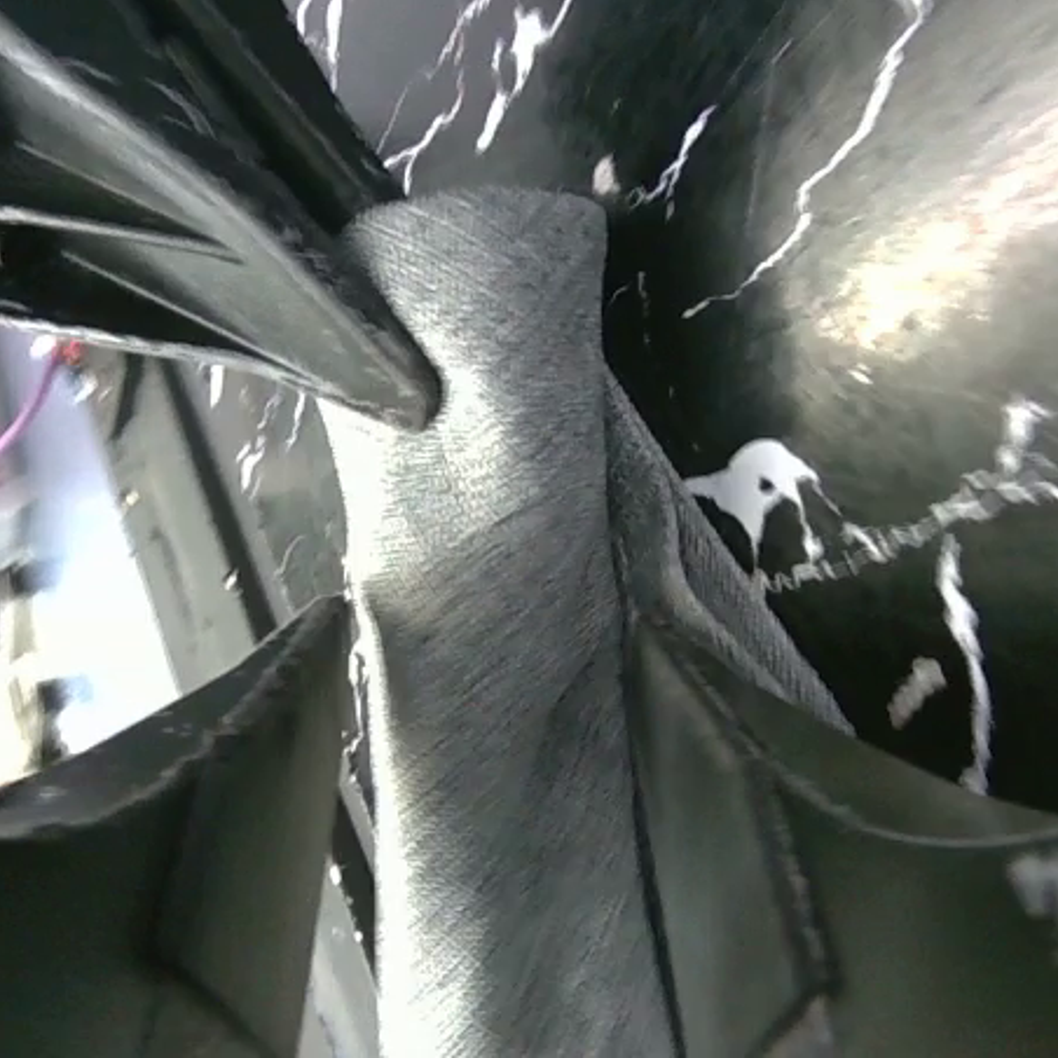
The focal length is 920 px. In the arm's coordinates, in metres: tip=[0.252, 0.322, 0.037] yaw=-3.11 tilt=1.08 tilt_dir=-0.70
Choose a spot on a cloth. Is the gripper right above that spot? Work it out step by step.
Cloth: at (511, 530)
Where the gripper would land: (480, 625)
Offset right in the picture ~ 0.014 m
Offset up in the picture ~ 0.020 m
Picture right, in the arm's axes = (cos(yaw), sin(yaw)) = (cos(-3.11), sin(-3.11)) = (-1.000, -0.032)
Picture up, in the arm's axes = (-sin(yaw), cos(yaw)) = (0.032, -1.000)
Move = offset right * picture right + offset up * picture up = 0.014 * (-1.000, -0.032) + 0.020 * (0.032, -1.000) = (-0.013, -0.020) m
Goal = tip + move = (0.252, 0.322) + (-0.013, -0.020) = (0.239, 0.302) m
Distance to move = sqrt((-0.013)**2 + (-0.020)**2) = 0.024 m
Lined up (within 0.02 m)? 0.024 >= 0.02, so no
